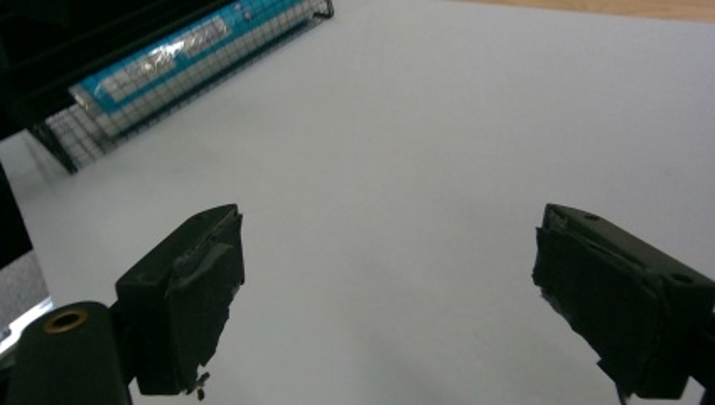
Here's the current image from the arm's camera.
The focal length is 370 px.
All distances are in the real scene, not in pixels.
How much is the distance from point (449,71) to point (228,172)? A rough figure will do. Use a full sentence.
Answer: The real-world distance between point (449,71) and point (228,172) is approximately 23 cm.
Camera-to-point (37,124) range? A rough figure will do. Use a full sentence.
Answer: Relative to the camera, point (37,124) sits at a depth of 35 cm.
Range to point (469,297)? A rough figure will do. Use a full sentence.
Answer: Point (469,297) sits 20 cm from the camera.
